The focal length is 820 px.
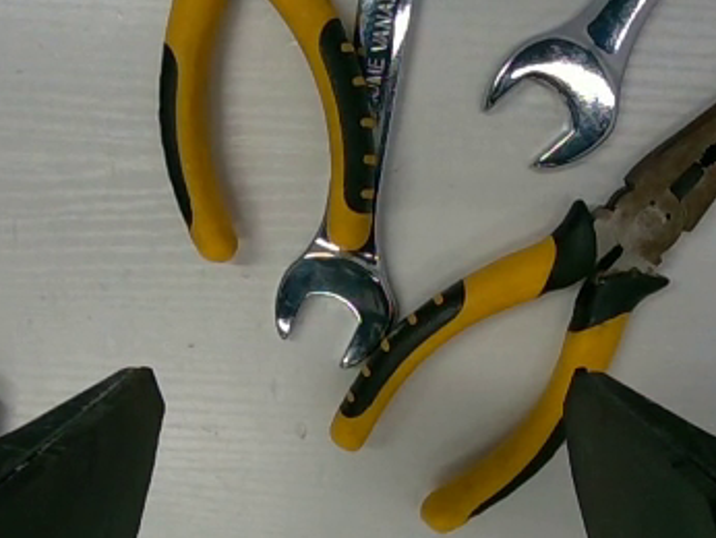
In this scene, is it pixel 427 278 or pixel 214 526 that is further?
pixel 214 526

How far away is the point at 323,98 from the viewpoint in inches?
8.32

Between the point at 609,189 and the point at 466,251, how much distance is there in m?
0.042

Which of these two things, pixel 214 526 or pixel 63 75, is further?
pixel 214 526

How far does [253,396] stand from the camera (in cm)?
24.5

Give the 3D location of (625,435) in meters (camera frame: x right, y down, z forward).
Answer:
(0.037, 0.023, 0.113)

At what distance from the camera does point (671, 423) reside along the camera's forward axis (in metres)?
0.109

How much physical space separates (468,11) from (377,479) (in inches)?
5.40

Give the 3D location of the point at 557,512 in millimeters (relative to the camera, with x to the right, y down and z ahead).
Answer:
(60, 73, 243)

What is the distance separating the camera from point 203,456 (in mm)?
250

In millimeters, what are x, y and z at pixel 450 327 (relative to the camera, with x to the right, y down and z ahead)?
(25, 16, 222)

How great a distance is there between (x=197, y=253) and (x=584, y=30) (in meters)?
0.123

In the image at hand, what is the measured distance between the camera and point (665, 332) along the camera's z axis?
0.753 ft

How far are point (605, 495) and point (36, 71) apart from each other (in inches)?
7.52

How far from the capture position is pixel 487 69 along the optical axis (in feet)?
0.722

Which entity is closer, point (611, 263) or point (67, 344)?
point (611, 263)

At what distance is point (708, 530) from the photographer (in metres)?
0.085

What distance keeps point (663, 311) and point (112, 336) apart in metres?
0.160

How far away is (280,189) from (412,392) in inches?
2.77

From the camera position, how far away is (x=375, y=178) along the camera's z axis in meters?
0.218

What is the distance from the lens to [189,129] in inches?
8.53
